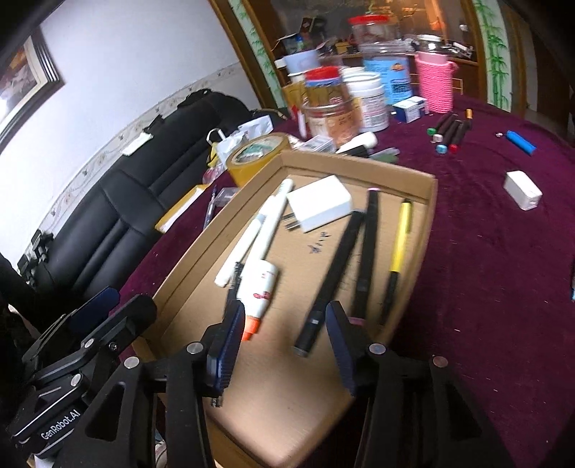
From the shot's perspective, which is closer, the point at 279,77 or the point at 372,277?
the point at 372,277

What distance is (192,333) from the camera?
207 mm

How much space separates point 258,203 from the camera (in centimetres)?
28.3

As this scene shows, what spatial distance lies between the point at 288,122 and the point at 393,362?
1.768 feet

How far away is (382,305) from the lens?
0.517 feet

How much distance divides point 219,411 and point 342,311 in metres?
0.147

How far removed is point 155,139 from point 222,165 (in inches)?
17.60

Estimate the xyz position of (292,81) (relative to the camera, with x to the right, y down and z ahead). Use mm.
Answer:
(18, -340, 357)

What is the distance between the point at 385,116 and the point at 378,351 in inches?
15.48

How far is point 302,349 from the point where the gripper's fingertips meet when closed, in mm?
44

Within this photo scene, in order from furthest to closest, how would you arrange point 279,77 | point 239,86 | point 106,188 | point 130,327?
point 239,86
point 279,77
point 106,188
point 130,327

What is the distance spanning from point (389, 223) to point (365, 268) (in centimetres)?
6.3

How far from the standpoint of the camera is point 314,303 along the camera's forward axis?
0.559ft

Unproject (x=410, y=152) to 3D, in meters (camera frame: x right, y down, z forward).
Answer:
(0.191, -0.145, 0.272)

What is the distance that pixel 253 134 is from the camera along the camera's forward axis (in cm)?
100.4

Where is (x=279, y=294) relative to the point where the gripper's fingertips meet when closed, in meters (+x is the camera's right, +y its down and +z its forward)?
(-0.005, 0.006, 0.069)

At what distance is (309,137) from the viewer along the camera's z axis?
0.373 metres

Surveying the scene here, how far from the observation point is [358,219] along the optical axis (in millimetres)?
201

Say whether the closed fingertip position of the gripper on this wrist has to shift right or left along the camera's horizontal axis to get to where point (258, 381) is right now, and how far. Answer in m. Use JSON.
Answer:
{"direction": "left", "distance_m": 0.021}

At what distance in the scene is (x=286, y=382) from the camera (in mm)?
150

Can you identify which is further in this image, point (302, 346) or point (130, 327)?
point (302, 346)

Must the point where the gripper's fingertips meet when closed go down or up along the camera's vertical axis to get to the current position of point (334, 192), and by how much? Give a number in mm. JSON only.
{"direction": "up", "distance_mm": 92}

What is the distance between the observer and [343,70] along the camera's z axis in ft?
1.160

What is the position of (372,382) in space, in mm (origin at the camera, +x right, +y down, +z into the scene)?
(32, 48, 63)

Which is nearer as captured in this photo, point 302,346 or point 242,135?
point 302,346

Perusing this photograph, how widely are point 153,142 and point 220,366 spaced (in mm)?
1236

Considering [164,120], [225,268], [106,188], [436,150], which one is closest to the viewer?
[225,268]
